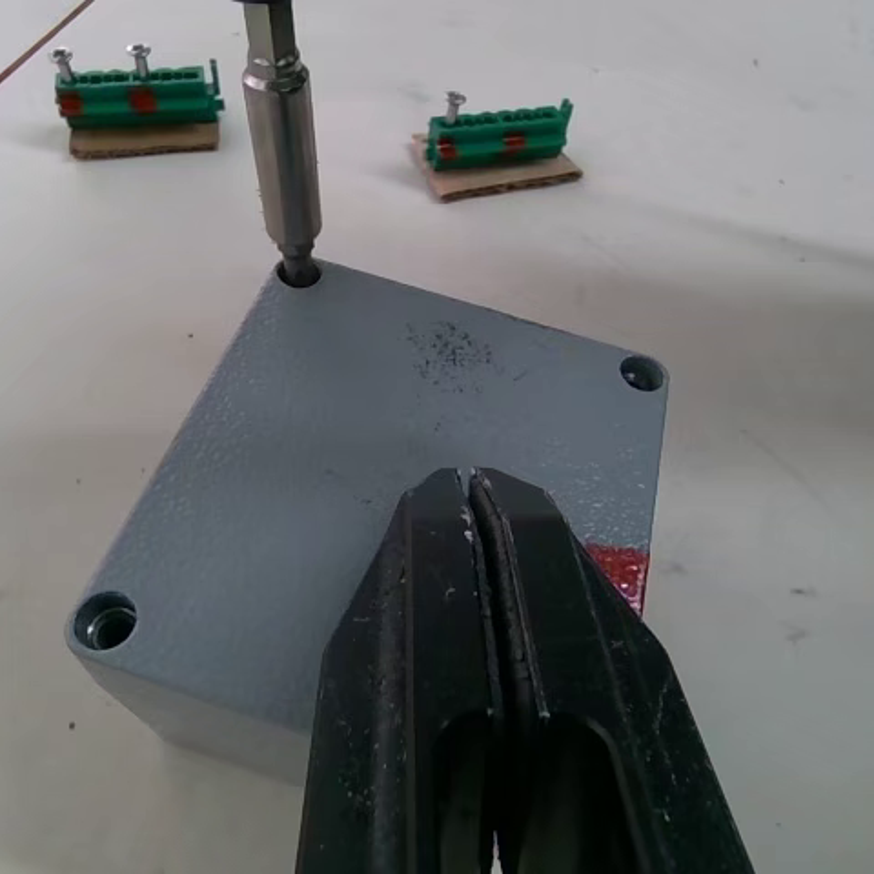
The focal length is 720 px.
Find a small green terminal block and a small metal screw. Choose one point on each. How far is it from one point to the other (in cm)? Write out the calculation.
Small green terminal block: at (512, 135), depth ≈ 22.3 cm
Small metal screw: at (139, 50), depth ≈ 20.3 cm
Offset across the image ≈ 11.1 cm
Depth offset = 22.3 - 20.3 = 2.0 cm
Distance = √(offset across the image² + depth offset²) = √(11.1² + 2.0²) = 11.3 cm
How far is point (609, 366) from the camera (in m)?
0.122
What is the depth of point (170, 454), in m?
0.104
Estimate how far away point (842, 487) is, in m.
0.178
